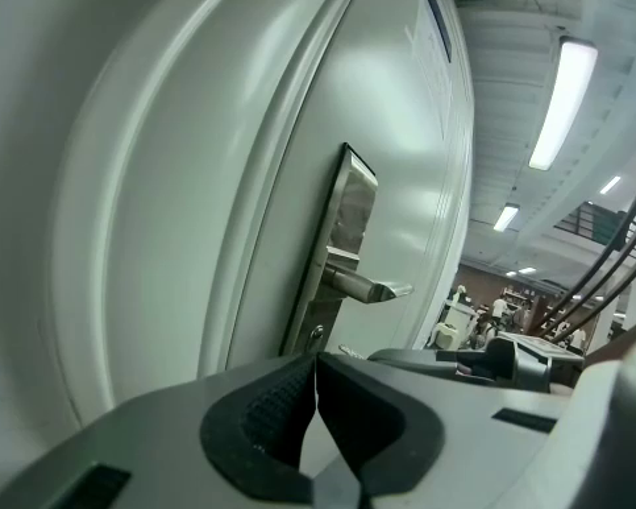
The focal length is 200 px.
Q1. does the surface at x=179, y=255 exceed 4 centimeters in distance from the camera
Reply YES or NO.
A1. YES

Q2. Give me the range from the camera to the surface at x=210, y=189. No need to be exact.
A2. Approximately 9 centimeters

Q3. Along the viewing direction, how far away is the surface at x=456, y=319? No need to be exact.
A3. Approximately 289 centimeters

